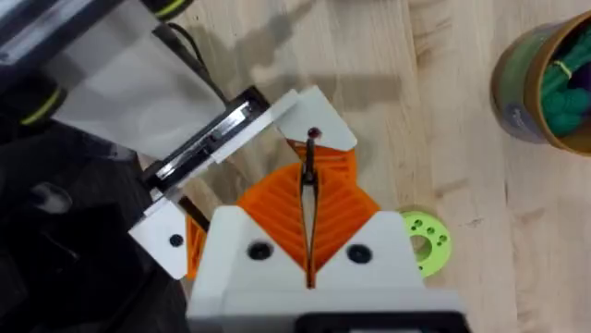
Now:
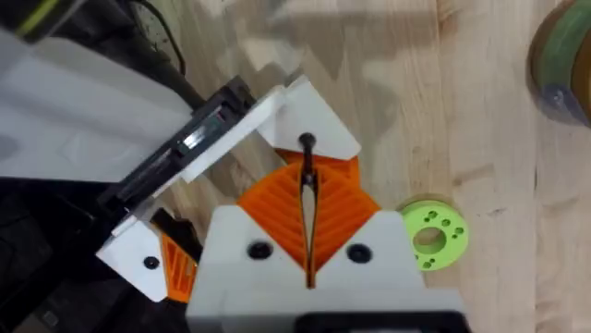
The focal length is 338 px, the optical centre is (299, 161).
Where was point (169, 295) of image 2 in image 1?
[188, 273]
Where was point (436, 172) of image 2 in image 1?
[420, 185]
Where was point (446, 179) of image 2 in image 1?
[429, 192]
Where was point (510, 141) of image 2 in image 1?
[482, 157]
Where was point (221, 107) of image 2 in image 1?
[248, 103]
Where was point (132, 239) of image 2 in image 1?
[161, 218]
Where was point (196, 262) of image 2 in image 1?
hidden
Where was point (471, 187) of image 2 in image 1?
[451, 199]
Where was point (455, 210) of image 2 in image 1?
[438, 220]
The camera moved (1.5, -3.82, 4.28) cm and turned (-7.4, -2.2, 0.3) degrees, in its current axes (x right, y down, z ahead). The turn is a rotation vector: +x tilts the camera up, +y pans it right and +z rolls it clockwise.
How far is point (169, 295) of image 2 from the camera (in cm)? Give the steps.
In image 1: (188, 273)
Lens distortion: small
With the camera's turn undone = (188, 273) rotated by (7.4, 2.2, -0.3) degrees = (206, 226)
Parallax in y = 226 - 295 = -69 px
Pixels from centre = 226 - 161 = 65 px
Depth = (focal length × move down - pixels from centre × move ahead) / parallax = (338 × (-3.82) - 65 × 4.28) / (-69) = (-1291.16 - 278.2) / (-69) = -1569.36 / (-69) = 22.7 cm
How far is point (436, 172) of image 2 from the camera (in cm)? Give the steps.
In image 1: (420, 185)
Lens distortion: small
With the camera's turn undone = (420, 185) rotated by (7.4, 2.2, -0.3) degrees = (435, 141)
Parallax in y = 141 - 172 = -31 px
Pixels from centre = 141 - 161 = -20 px
Depth = (focal length × move down - pixels from centre × move ahead) / parallax = (338 × (-3.82) - (-20) × 4.28) / (-31) = (-1291.16 - (-85.6)) / (-31) = -1205.56 / (-31) = 38.9 cm
